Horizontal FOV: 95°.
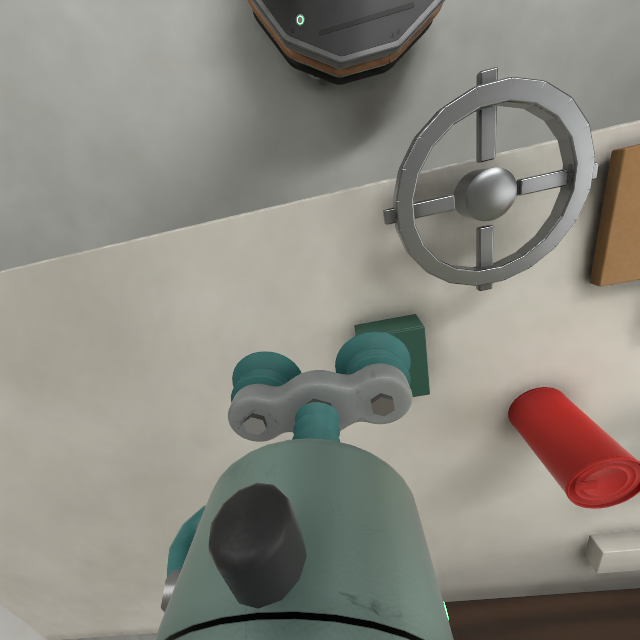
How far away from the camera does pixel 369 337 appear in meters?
0.122

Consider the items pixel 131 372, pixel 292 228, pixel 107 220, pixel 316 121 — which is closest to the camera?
pixel 292 228

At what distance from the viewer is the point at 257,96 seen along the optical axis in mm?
978

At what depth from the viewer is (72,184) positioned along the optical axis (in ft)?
3.636

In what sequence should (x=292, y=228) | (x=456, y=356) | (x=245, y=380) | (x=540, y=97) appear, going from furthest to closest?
(x=456, y=356)
(x=292, y=228)
(x=540, y=97)
(x=245, y=380)

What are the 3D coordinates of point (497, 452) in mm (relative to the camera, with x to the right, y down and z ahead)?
(284, 212, 469)

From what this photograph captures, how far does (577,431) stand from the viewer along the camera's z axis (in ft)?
1.126

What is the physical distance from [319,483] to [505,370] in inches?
17.13

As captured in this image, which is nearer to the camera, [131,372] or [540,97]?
[540,97]

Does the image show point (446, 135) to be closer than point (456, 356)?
No

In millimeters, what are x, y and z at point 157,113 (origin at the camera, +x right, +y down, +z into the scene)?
(-559, -710, 1006)

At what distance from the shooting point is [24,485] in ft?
1.756

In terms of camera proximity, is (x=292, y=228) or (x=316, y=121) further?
(x=316, y=121)

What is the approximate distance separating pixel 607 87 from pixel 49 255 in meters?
2.134

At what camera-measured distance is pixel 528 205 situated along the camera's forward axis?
31.6cm

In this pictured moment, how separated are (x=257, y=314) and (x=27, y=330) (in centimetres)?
31.9

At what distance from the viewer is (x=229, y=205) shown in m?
1.124

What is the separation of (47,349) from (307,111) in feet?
3.303

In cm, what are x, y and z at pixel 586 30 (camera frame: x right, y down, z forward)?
(80.8, -87.8, 88.7)

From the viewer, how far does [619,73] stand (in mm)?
928

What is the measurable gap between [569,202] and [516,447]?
1.243 ft

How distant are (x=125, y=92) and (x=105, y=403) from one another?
1.091 metres

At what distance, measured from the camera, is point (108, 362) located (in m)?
0.417
